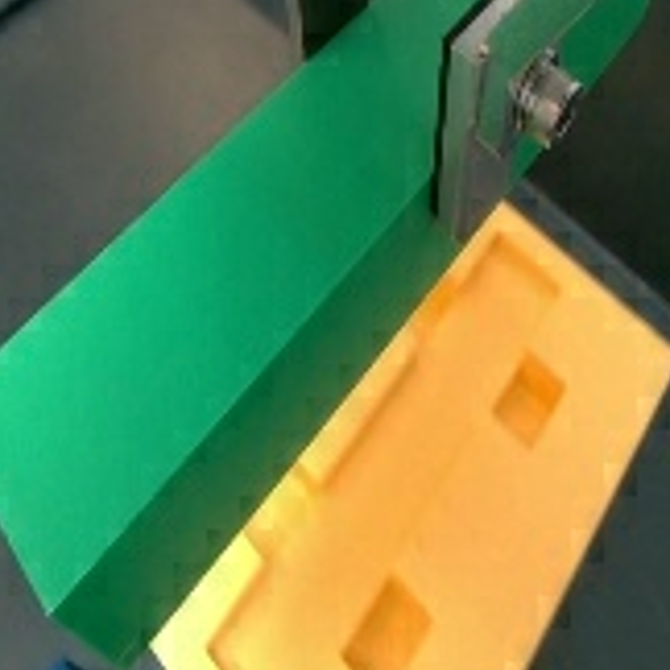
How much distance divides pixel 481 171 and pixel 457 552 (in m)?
0.177

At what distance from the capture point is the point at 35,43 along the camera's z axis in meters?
0.452

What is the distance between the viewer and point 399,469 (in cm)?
29.6

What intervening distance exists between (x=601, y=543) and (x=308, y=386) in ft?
0.840

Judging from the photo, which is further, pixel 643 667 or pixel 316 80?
pixel 643 667

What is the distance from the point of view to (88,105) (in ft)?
1.415

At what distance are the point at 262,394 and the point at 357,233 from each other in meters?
0.029

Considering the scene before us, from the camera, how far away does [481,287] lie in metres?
0.330

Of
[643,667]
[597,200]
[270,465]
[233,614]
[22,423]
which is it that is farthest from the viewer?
[597,200]

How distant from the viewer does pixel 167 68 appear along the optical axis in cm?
44.3

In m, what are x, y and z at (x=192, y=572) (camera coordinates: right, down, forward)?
(-0.026, 0.032, 0.122)

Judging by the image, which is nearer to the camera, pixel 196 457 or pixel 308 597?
pixel 196 457

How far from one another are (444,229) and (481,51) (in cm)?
4.4

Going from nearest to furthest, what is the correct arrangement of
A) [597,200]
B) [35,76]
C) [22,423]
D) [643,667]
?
[22,423], [643,667], [597,200], [35,76]

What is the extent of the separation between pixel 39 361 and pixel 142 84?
0.364 m

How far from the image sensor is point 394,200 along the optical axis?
0.406 ft

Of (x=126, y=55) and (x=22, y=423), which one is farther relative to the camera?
(x=126, y=55)

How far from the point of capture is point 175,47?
1.478 feet

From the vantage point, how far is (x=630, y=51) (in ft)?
1.016

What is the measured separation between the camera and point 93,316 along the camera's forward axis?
0.113m

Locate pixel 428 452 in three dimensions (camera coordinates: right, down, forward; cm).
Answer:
(4.3, 4.0, 29.9)

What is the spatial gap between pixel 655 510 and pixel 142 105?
0.362 metres

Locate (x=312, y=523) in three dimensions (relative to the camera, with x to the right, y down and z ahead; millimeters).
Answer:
(-10, 61, 288)
